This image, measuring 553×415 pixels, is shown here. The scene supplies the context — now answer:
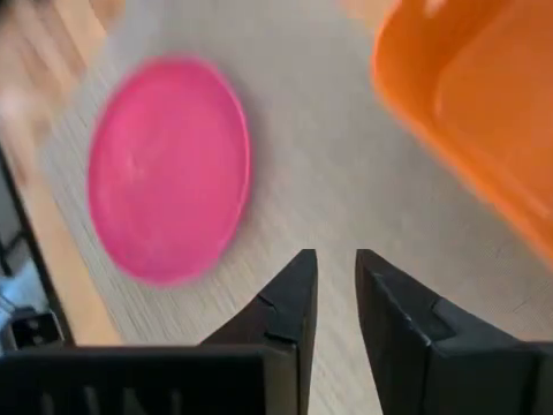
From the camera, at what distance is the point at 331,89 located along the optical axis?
270mm

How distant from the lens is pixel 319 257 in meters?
0.27

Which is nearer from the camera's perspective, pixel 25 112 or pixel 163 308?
pixel 163 308

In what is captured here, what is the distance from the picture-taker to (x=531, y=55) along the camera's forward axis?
201mm

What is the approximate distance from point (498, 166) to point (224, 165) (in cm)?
20.2

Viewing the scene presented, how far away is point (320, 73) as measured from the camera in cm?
27.5

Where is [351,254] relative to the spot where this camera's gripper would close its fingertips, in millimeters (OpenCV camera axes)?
(32, 14, 149)

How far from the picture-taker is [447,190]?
0.737ft

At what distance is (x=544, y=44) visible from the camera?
0.20 m

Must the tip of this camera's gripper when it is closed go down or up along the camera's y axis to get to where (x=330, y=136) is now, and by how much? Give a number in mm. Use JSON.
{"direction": "up", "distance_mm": 70}

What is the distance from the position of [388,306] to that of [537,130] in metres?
0.18

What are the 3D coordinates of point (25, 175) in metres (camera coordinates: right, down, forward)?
(-0.305, -0.039, 0.484)

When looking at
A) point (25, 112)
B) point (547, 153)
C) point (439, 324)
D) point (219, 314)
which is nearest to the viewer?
point (439, 324)

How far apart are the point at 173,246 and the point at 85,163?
16.1 cm

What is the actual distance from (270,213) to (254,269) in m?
0.05

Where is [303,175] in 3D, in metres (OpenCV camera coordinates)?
(0.021, -0.024, 0.280)

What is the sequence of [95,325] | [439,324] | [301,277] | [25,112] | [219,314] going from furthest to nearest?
[25,112], [95,325], [219,314], [301,277], [439,324]

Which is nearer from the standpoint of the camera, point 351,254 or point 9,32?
point 351,254

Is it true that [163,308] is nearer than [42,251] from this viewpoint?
Yes

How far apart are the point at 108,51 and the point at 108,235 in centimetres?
19.4

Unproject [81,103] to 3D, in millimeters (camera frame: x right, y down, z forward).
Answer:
(-214, -115, 430)

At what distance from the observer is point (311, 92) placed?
0.915 feet

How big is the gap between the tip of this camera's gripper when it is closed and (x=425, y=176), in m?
0.15

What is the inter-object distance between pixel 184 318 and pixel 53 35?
0.38 m

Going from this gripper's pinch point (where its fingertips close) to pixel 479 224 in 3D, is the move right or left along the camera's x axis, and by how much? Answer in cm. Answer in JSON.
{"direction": "right", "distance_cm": 10.1}

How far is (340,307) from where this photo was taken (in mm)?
260

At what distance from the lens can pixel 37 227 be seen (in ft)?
1.53
